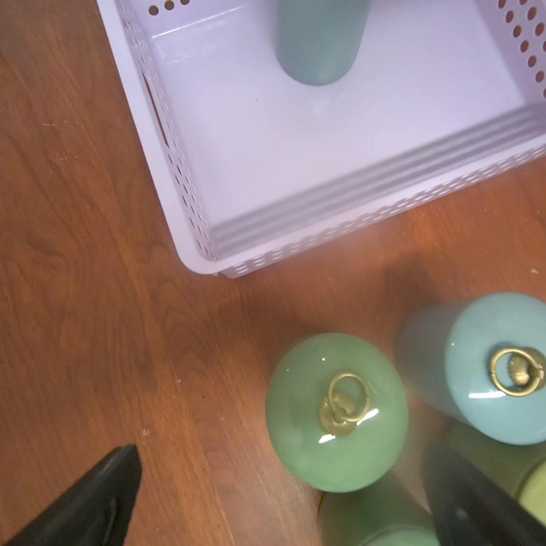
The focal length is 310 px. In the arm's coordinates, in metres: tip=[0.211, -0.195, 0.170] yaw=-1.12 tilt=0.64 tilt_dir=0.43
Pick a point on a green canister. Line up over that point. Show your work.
Green canister: at (336, 404)
Where the gripper would land: (283, 402)
Error right in the image ~ 0.028 m
Error up in the image ~ 0.000 m
Image right, in the arm's axes = (cos(yaw), sin(yaw)) = (cos(-1.12), sin(-1.12)) = (0.436, -0.900)
Image up, in the arm's axes = (-sin(yaw), cos(yaw)) = (0.900, 0.436)
Move = error right * image right + error up * image up = 0.028 * (0.436, -0.900) + 0.000 * (0.900, 0.436) = (0.012, -0.025) m
New position = tip + move = (0.211, -0.195) + (0.012, -0.025) = (0.223, -0.220) m
Distance to move = sqrt(0.012**2 + (-0.025)**2) = 0.028 m
Lined up already (within 0.02 m)? 0.028 >= 0.02, so no
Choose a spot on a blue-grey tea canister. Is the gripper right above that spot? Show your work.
Blue-grey tea canister: at (491, 353)
Where the gripper would land: (283, 402)
Error right in the image ~ 0.114 m
Error up in the image ~ 0.024 m
Image right, in the arm's axes = (cos(yaw), sin(yaw)) = (cos(-1.12), sin(-1.12)) = (0.436, -0.900)
Image up, in the arm's axes = (-sin(yaw), cos(yaw)) = (0.900, 0.436)
Move = error right * image right + error up * image up = 0.114 * (0.436, -0.900) + 0.024 * (0.900, 0.436) = (0.071, -0.092) m
New position = tip + move = (0.211, -0.195) + (0.071, -0.092) = (0.282, -0.287) m
Distance to move = sqrt(0.071**2 + (-0.092)**2) = 0.116 m
Lined up (within 0.02 m)? 0.116 >= 0.02, so no
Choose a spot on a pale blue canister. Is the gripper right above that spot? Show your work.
Pale blue canister: at (321, 27)
Where the gripper would land: (283, 402)
Error right in the image ~ 0.031 m
Error up in the image ~ 0.248 m
Image right, in the arm's axes = (cos(yaw), sin(yaw)) = (cos(-1.12), sin(-1.12)) = (0.436, -0.900)
Image up, in the arm's axes = (-sin(yaw), cos(yaw)) = (0.900, 0.436)
Move = error right * image right + error up * image up = 0.031 * (0.436, -0.900) + 0.248 * (0.900, 0.436) = (0.237, 0.080) m
New position = tip + move = (0.211, -0.195) + (0.237, 0.080) = (0.448, -0.115) m
Distance to move = sqrt(0.237**2 + 0.080**2) = 0.250 m
Lined up (within 0.02 m)? 0.250 >= 0.02, so no
